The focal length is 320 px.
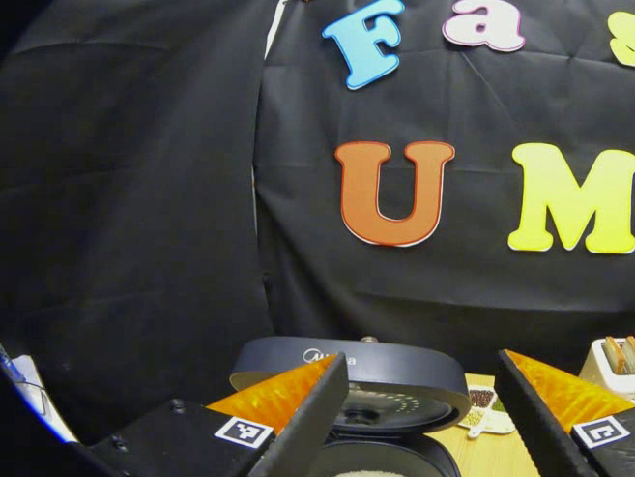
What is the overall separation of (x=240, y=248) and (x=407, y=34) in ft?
2.663

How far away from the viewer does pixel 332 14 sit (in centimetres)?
72.6

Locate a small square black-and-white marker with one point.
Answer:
[241,431]

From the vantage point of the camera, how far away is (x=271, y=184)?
33.90 inches

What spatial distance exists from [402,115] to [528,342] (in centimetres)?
72.4

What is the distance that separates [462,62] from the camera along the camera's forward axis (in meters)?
0.596

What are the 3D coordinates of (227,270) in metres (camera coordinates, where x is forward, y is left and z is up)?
(0.855, 0.262, -0.101)

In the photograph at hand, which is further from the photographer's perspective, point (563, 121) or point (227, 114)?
point (227, 114)

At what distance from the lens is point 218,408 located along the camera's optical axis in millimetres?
98

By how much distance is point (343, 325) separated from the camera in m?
0.849

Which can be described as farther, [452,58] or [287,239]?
[287,239]

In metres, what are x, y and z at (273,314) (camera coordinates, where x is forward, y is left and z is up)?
(0.952, 0.153, -0.267)

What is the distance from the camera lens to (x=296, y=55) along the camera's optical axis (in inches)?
31.12

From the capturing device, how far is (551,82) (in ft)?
1.591

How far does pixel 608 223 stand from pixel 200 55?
3.812 feet

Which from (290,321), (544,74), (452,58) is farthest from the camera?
(290,321)

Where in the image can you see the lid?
[386, 377]

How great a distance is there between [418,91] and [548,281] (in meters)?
0.626

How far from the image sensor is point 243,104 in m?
0.800
